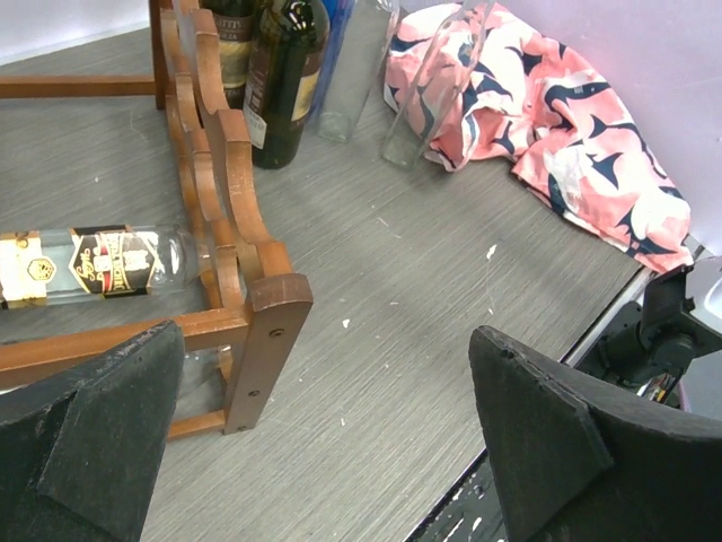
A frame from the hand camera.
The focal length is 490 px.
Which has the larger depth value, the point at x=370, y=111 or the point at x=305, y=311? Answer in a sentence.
Comparing how far the point at x=370, y=111 and the point at x=305, y=311 are from the camera, the farther is the point at x=370, y=111.
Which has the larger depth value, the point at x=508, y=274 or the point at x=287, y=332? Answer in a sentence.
Comparing how far the point at x=508, y=274 and the point at x=287, y=332 are from the camera, the farther is the point at x=508, y=274.
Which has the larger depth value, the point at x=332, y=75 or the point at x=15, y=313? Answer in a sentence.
Comparing how far the point at x=332, y=75 and the point at x=15, y=313 are from the camera, the farther is the point at x=332, y=75.
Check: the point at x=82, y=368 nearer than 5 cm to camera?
no
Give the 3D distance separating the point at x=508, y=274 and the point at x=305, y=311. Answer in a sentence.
Measured in 3D, the distance from the point at x=508, y=274 to the point at x=305, y=311 is 45.2 cm.
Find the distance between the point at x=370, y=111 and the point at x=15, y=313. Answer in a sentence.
The real-world distance between the point at x=370, y=111 and the point at x=15, y=313 is approximately 51.9 cm.
